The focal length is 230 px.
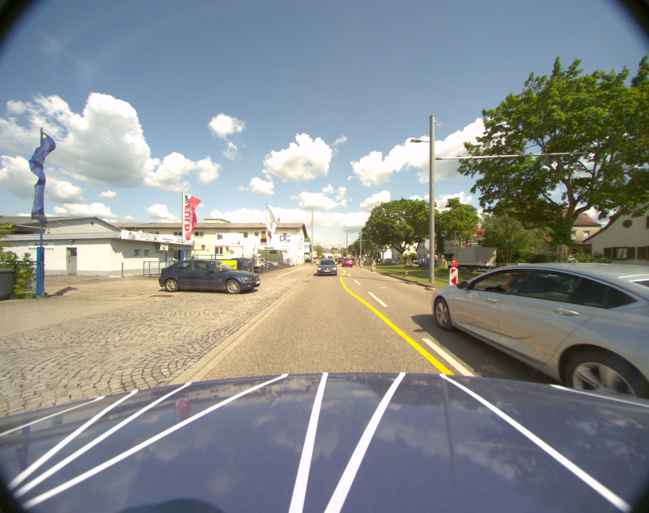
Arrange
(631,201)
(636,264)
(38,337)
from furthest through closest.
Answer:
(636,264) → (631,201) → (38,337)

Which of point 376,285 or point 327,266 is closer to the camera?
point 376,285

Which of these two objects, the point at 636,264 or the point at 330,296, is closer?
the point at 330,296

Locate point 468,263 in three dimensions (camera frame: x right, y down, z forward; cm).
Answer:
(1558, 43, 2482)

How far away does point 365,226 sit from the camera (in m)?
65.5

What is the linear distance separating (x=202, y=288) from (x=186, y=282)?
2.34 ft

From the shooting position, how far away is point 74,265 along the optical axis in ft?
52.9

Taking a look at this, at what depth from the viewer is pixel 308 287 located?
43.1 feet

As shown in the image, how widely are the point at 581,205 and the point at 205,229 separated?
49572 millimetres

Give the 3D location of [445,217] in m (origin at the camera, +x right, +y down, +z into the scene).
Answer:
(14.88, -5.17, 28.38)

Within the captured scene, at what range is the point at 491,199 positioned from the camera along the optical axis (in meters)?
20.2

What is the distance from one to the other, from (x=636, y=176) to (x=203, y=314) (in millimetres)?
24424

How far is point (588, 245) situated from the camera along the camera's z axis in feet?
98.8

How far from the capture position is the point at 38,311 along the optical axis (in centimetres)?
690

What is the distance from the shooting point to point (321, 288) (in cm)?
1243

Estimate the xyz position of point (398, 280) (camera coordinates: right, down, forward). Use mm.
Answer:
(5679, 1644, 17670)

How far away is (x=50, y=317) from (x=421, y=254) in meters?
76.2

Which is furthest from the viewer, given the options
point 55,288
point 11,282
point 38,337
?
point 55,288

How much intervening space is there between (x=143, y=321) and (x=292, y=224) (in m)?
43.1

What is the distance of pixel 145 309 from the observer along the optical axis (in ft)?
23.3

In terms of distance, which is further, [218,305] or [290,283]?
[290,283]

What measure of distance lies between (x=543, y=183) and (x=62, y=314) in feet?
93.4

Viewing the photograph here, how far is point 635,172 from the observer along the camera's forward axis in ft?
51.5
